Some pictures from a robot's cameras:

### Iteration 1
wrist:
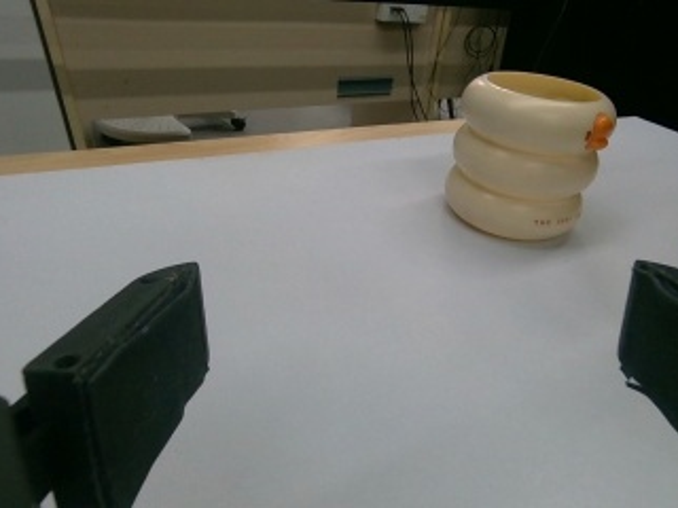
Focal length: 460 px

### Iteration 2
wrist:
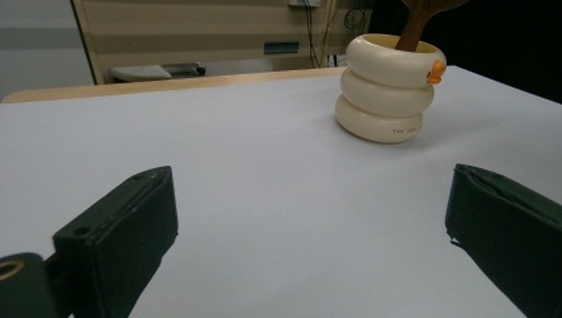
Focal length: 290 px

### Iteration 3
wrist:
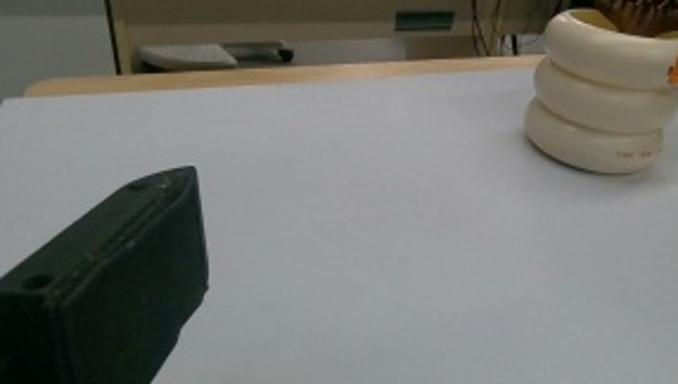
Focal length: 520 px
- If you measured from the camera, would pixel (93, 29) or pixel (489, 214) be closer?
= pixel (489, 214)
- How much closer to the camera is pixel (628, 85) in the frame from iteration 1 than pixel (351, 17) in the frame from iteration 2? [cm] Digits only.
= 60.4
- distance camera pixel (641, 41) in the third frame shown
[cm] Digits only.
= 30.1
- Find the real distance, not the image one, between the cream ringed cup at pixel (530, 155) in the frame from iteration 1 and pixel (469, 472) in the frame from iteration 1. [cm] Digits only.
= 20.1
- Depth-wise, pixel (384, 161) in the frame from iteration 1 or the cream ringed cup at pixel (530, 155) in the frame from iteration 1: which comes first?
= cream ringed cup at pixel (530, 155) in the frame from iteration 1
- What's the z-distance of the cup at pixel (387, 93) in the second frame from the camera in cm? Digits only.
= 28.8
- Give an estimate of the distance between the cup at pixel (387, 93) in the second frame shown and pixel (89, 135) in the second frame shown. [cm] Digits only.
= 29.9
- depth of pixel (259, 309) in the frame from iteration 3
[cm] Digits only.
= 23.6
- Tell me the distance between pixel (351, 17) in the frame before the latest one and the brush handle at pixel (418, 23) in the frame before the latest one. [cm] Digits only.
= 152.4
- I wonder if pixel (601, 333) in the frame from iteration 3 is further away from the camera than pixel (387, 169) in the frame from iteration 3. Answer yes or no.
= no
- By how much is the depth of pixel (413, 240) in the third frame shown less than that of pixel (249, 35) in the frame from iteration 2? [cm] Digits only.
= 116.6
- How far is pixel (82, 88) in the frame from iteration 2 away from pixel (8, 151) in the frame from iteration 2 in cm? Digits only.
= 19.3
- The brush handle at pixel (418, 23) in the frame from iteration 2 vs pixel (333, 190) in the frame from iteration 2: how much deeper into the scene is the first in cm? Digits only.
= 3.9
